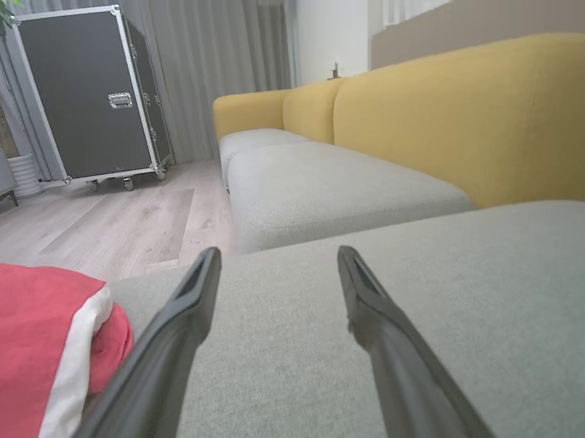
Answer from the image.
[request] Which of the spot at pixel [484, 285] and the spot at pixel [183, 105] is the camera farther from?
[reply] the spot at pixel [183, 105]
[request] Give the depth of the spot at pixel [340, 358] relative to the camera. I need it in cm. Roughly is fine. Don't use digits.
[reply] twenty-three centimetres
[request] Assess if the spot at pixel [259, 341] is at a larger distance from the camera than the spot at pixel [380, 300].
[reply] yes
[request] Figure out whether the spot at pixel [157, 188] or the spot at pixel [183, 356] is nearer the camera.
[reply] the spot at pixel [183, 356]
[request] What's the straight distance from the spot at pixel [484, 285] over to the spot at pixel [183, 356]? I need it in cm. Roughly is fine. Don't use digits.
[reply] thirty-two centimetres
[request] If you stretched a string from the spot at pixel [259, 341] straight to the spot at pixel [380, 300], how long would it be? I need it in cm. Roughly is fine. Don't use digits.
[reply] twenty centimetres
